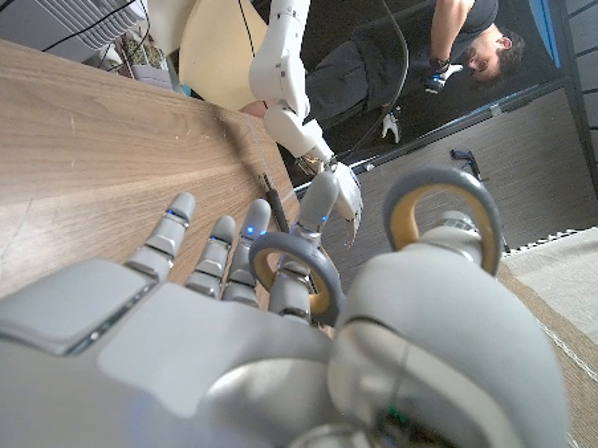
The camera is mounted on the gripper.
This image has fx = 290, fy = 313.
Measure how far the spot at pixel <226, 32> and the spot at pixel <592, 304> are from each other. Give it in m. 1.868 metres
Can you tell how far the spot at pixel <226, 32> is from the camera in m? 1.667 metres
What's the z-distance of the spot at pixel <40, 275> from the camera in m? 0.174 metres
